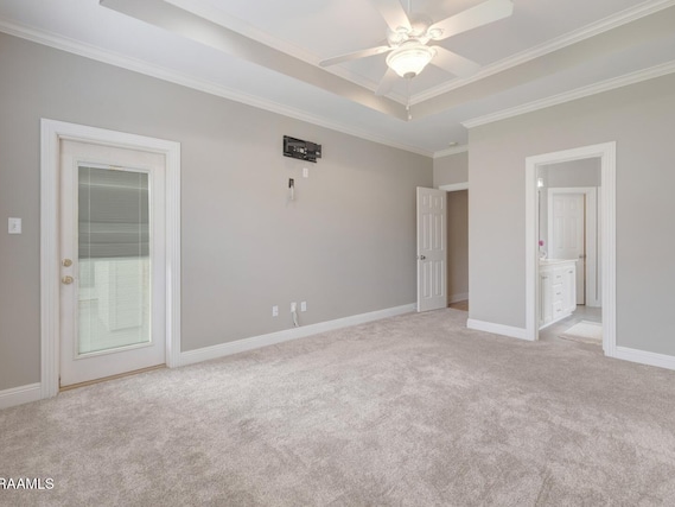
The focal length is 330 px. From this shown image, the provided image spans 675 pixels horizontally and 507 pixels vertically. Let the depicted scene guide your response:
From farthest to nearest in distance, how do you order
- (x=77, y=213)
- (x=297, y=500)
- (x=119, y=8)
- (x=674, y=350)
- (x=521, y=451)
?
(x=674, y=350) → (x=77, y=213) → (x=119, y=8) → (x=521, y=451) → (x=297, y=500)

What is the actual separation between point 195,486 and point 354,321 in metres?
3.23

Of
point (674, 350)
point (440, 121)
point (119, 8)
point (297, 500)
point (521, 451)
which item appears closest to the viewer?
point (297, 500)

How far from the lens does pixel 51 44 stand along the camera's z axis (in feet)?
8.01

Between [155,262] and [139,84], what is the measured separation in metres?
1.59

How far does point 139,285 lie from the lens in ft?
9.75

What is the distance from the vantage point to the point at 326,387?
2662 mm

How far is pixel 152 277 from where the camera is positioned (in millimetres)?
3027

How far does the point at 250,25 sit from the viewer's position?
2.77m

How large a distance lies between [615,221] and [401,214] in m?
2.68

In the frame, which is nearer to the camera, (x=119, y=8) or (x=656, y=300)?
(x=119, y=8)

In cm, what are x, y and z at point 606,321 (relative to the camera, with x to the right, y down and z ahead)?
(274, 69, 345)

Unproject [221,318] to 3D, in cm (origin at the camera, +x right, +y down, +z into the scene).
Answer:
(-121, 68, 337)

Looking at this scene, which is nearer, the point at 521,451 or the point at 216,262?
the point at 521,451

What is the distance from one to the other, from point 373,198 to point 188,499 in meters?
4.16

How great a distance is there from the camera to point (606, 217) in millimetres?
3444

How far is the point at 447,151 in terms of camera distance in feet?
18.7

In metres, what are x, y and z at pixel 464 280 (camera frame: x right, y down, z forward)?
(2.68, 0.58, 7.06)

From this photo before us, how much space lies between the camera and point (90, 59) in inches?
103

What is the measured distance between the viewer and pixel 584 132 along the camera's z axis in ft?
11.8

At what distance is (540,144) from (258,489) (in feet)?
14.2

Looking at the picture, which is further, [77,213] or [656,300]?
[656,300]

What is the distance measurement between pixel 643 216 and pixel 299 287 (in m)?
3.58
